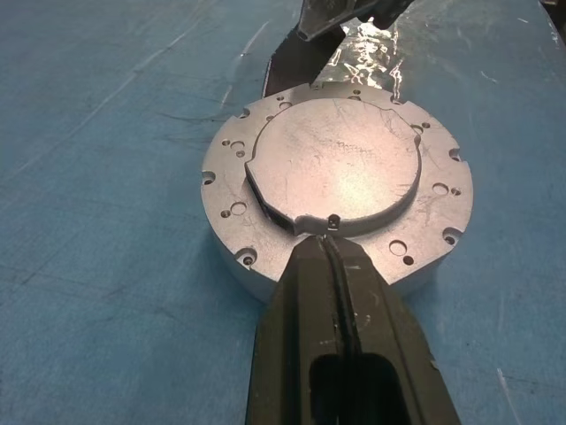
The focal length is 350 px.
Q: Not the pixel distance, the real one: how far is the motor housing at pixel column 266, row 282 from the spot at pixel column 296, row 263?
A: approx. 1.1 in
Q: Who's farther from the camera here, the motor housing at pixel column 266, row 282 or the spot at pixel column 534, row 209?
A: the spot at pixel column 534, row 209
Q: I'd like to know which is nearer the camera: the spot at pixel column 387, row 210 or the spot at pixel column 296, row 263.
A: the spot at pixel column 296, row 263
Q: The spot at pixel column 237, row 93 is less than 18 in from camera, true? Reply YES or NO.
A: YES
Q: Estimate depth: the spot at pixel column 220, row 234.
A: approx. 4.4 in
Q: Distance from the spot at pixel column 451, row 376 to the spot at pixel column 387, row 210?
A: approx. 2.3 in
